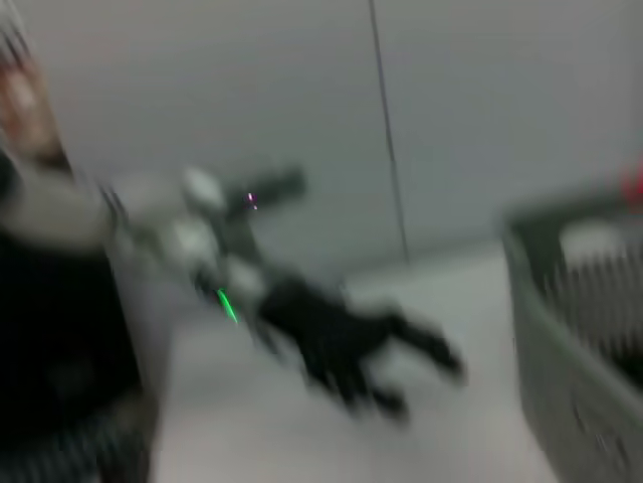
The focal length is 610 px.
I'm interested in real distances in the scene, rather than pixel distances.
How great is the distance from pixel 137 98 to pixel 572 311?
0.539 m

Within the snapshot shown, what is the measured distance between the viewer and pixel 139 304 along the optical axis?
0.830 meters

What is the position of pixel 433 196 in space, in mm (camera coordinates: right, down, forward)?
(144, -64, 830)

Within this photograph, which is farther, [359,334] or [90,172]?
[90,172]

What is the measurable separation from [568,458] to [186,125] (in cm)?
55.6

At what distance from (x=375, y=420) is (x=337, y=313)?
155mm

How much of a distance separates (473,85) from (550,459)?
1.565 feet

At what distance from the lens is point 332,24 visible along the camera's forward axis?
73.1 cm

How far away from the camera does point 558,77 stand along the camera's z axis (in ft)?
2.583

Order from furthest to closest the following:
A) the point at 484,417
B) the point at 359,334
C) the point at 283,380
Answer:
the point at 283,380 → the point at 484,417 → the point at 359,334

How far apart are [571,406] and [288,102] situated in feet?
1.637

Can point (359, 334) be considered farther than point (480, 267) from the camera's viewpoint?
No

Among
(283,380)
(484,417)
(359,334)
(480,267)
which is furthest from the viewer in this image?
(480,267)

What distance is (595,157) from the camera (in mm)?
834

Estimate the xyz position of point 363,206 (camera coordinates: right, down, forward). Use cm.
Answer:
(4.8, -5.0, 82.3)

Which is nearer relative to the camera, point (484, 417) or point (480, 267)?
point (484, 417)

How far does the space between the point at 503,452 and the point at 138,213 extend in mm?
395

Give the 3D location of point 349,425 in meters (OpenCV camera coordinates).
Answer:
(0.021, 0.178, 0.599)

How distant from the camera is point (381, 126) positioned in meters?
0.784

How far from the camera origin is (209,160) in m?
0.772

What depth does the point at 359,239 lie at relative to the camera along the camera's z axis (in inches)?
33.11

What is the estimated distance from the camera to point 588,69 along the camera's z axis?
0.787 metres

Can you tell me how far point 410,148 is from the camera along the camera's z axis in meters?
0.800
